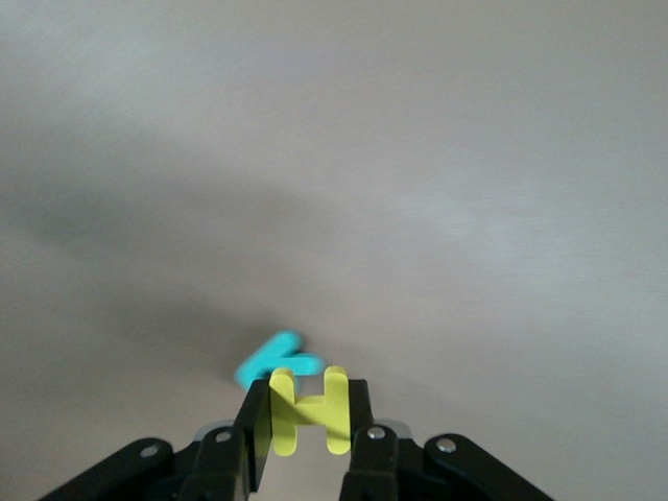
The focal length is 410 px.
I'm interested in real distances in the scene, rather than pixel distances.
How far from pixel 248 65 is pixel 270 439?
16.4 cm

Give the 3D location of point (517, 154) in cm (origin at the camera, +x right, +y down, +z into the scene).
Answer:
(8.9, -4.8, 19.7)

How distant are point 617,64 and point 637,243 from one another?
89 mm

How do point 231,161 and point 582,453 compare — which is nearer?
point 231,161

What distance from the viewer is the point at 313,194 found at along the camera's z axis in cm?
19.6

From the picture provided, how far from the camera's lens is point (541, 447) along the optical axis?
0.697ft

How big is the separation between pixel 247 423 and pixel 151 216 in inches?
4.53

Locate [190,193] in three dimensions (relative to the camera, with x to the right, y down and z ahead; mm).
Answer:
(-70, -28, 193)

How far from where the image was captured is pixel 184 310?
0.651 ft

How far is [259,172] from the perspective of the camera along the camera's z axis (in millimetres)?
194

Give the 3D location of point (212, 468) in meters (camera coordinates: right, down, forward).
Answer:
(-0.030, 0.052, 0.097)

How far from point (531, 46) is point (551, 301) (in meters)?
0.13

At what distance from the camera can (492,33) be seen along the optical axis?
192 millimetres

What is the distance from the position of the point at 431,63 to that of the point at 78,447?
0.850 ft

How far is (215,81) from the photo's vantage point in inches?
7.45

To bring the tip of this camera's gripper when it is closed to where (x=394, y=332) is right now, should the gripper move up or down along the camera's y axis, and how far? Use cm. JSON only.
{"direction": "up", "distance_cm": 1.9}

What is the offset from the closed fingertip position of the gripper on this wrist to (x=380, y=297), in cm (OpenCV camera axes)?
(3.3, -3.7, 3.8)

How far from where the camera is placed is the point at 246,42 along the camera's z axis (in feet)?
0.62

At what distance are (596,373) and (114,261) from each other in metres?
0.25

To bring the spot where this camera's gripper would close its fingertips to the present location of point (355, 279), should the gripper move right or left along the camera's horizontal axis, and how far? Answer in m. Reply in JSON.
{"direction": "right", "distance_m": 0.020}

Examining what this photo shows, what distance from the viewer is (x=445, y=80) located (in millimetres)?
193

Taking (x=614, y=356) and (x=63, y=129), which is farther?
(x=614, y=356)

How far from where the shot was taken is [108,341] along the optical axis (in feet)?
0.65

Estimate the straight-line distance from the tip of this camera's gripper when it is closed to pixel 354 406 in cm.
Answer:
3.3
